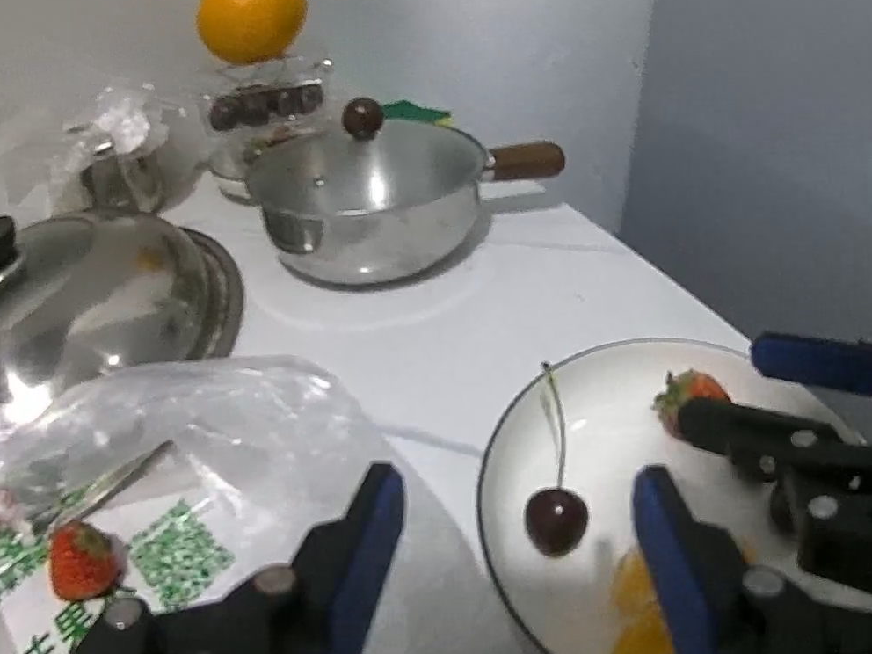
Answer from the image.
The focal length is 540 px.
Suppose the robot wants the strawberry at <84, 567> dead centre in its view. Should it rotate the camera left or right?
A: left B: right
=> A
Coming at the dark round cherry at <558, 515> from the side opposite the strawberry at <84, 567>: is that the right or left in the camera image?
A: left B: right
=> B
